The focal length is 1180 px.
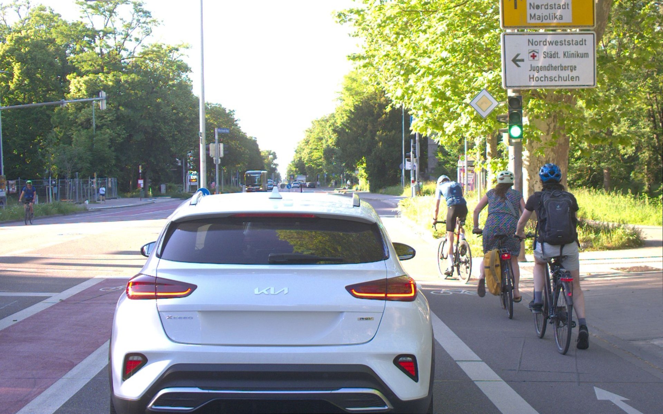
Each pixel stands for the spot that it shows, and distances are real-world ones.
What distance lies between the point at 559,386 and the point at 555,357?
154cm

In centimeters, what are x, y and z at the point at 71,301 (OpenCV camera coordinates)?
(-336, 128, 1544)

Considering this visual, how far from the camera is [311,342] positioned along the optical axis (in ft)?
19.8

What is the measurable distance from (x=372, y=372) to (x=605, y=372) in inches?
178

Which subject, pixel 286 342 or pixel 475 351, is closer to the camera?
pixel 286 342

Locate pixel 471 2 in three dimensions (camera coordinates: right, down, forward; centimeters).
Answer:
(335, -468, 2786)

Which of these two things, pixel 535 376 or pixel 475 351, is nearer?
pixel 535 376

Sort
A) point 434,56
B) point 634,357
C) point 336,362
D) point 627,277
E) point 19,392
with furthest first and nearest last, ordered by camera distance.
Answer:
point 434,56 → point 627,277 → point 634,357 → point 19,392 → point 336,362

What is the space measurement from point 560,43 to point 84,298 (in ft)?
35.5

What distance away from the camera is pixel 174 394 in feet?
19.9

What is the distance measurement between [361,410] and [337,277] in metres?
0.68

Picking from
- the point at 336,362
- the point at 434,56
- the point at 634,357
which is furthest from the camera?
the point at 434,56

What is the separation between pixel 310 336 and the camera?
6096mm

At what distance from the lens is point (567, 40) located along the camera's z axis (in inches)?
873

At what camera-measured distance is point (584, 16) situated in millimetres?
22208

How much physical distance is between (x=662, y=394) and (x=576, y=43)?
14.1m

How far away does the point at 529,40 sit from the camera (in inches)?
869

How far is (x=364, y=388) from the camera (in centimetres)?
603

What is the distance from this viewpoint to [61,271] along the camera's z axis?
66.1 feet

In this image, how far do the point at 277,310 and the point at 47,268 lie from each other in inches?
621

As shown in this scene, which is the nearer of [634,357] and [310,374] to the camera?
[310,374]

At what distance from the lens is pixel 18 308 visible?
14.5m

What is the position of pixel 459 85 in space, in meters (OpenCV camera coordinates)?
(2.57, -2.31, 23.30)
